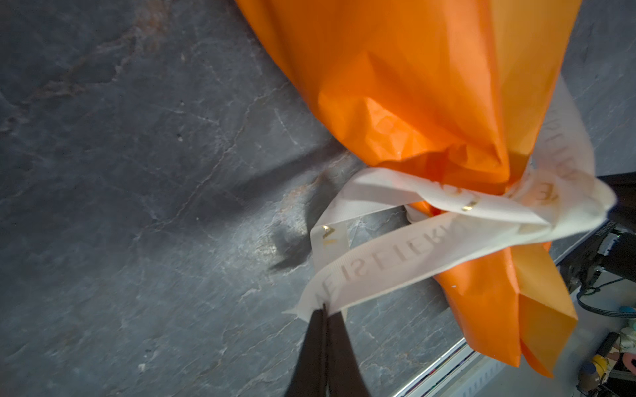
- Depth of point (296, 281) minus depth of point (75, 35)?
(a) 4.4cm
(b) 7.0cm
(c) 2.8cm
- b
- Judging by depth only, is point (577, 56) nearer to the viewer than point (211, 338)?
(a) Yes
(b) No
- b
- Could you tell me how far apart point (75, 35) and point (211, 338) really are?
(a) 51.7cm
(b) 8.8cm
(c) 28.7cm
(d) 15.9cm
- d
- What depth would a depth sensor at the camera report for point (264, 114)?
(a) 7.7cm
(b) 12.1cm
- b
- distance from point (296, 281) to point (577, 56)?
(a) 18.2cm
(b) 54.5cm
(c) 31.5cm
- c
